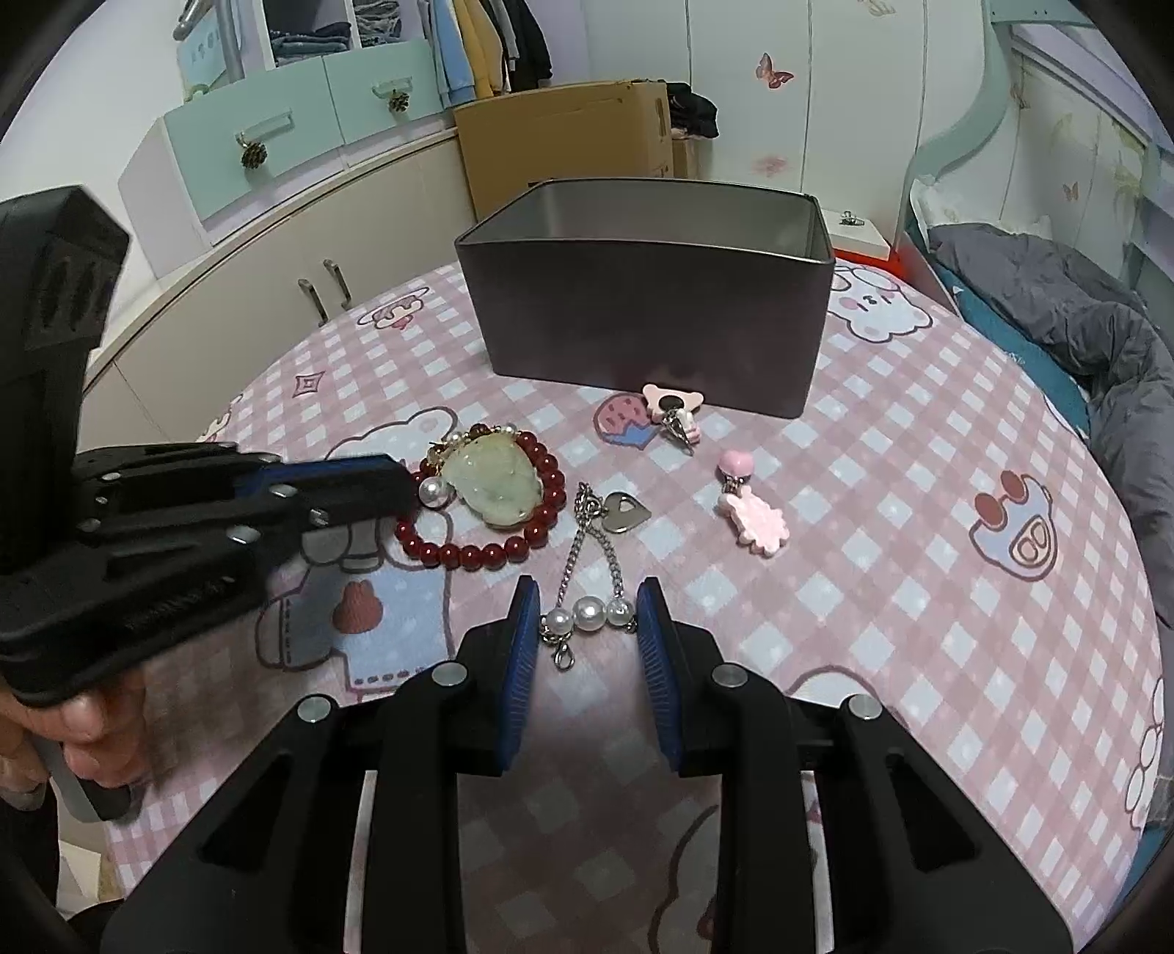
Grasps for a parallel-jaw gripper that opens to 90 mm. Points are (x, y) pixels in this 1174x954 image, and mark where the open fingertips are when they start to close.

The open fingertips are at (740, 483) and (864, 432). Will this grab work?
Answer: No

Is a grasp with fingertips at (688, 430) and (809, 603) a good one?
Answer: No

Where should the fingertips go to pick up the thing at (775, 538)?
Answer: [[666, 558], [830, 500]]

